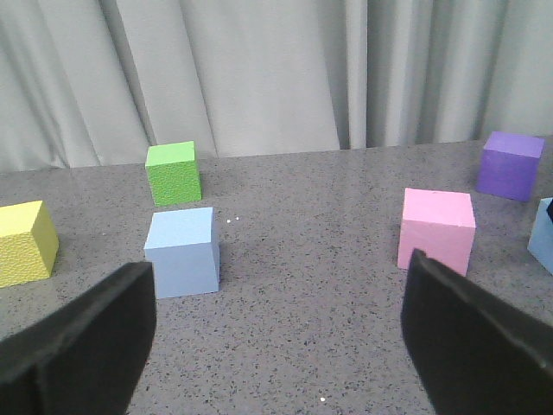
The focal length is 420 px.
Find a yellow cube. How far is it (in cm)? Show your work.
Pixel: (29, 242)
Endpoints: (29, 202), (29, 280)
Apparent span = 280 - 202 = 78 px
Physical span ≈ 8.2 cm
Distance = focal length · physical span / apparent span = 420 · 8.2 / 78 = 44.2 cm
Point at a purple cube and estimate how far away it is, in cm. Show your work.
Pixel: (511, 156)
Endpoints: (502, 197), (516, 134)
Apparent span = √((516 - 502)² + (197 - 134)²) = 65 px
Physical span ≈ 8.0 cm
Distance = focal length · physical span / apparent span = 420 · 8.0 / 65 = 51.7 cm
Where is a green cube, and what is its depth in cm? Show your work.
Pixel: (171, 166)
Endpoints: (168, 144), (177, 202)
Apparent span = √((177 - 168)² + (202 - 144)²) = 59 px
Physical span ≈ 7.9 cm
Distance = focal length · physical span / apparent span = 420 · 7.9 / 59 = 56.2 cm
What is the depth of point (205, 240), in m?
0.383
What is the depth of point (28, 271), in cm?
43.5
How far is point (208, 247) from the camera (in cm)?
38.5
